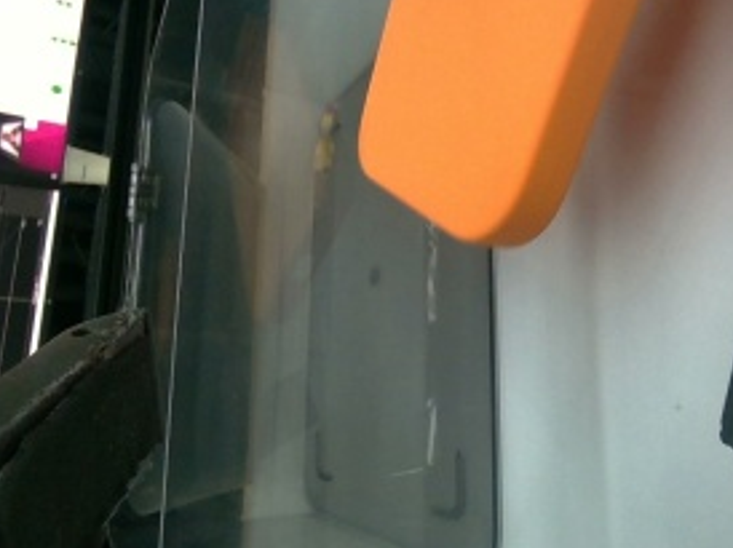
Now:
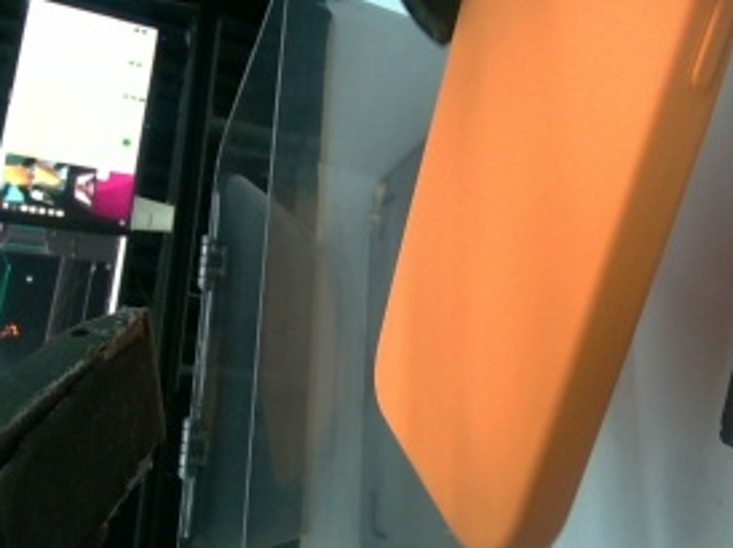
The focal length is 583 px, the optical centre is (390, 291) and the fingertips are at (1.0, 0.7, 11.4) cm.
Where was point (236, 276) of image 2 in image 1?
[170, 210]
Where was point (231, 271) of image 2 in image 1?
[164, 203]
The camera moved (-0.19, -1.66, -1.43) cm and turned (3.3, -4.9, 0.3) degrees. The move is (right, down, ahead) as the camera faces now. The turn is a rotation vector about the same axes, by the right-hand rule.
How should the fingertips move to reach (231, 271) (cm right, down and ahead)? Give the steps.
In image 1: (164, 203)
Lens distortion: small
With the camera's turn undone = (164, 203) rotated by (-3.3, 4.9, -0.3) degrees = (221, 240)
Disparity in y = 240 - 271 = -31 px
Pixels from centre = 240 - 291 = -51 px
Depth = (focal length · move down - pixels from centre · move ahead) / disparity = (583 · (-1.66) - (-51) · (-1.43)) / (-31) = (-967.78 - 72.93) / (-31) = -1040.71 / (-31) = 33.6 cm
Right of the camera = (x - centre x) · depth / focal length = (231 - 390) · 33.6 / 583 = -9.2 cm
Down from the camera = (y - centre y) · depth / focal length = (271 - 291) · 33.6 / 583 = -1.2 cm
From the fingertips = (right, down, depth) - fingertips = (-9.2, -1.2, 33.6) - (1.0, 0.7, 11.4) = (-10.2, -1.9, 22.2) cm
Between the fingers? no
